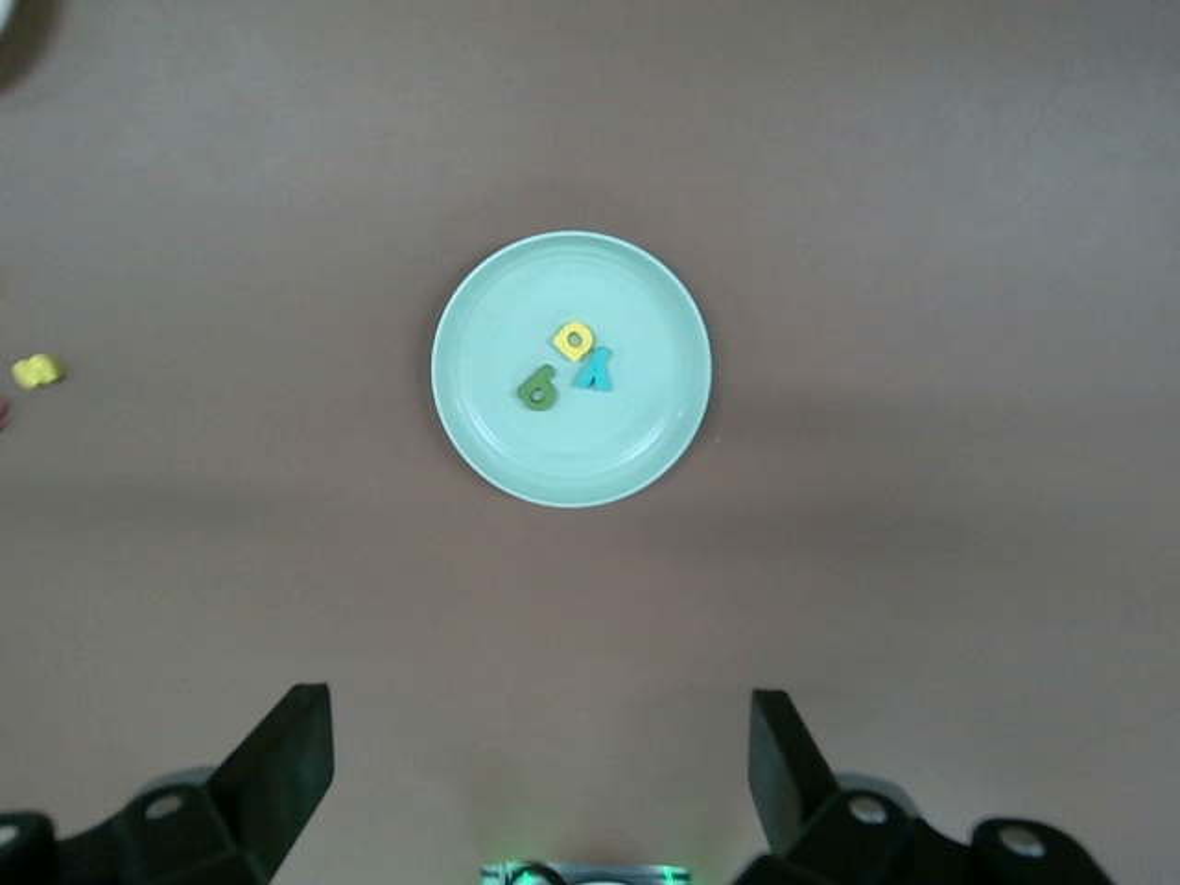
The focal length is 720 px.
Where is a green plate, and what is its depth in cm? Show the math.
Position in the image: (491, 369)
Opposite edges: (432, 369), (712, 369)
Apparent span = 712 - 432 = 280 px
True span: about 19.8 cm
Distance = focal length * true span / apparent span = 720 * 19.8 / 280 = 50.9 cm
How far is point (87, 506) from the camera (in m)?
0.545
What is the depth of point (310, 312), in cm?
51.1
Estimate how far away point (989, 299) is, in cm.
52.9
